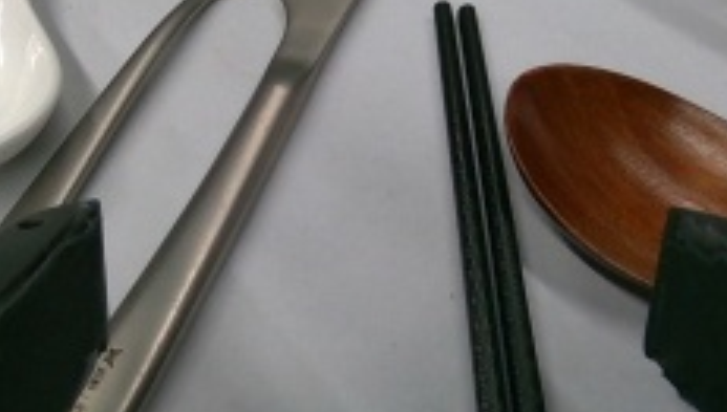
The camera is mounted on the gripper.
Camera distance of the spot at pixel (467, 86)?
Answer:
15.6 cm
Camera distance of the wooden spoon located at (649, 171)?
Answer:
13.4 cm
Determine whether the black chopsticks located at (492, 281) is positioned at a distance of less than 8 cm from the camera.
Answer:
No
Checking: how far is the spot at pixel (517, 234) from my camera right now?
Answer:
13.6 cm
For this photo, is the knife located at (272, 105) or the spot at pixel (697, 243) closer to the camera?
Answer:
The spot at pixel (697, 243)
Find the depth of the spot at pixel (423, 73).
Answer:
16.0 cm
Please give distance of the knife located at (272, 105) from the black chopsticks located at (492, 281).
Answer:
6.0 cm
